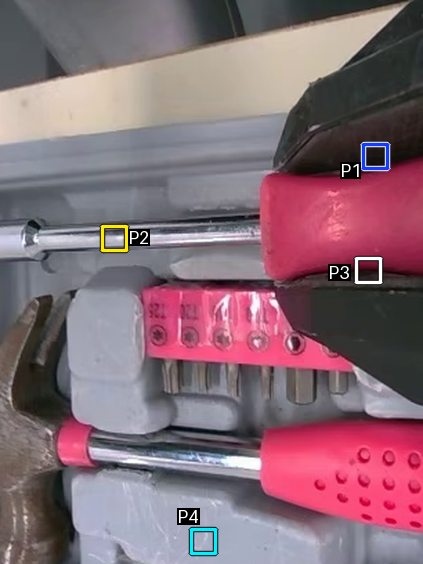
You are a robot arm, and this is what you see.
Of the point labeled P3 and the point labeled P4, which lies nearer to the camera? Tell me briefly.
That's the point labeled P3.
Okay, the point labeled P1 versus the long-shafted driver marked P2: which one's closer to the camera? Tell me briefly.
Looks like the point labeled P1.
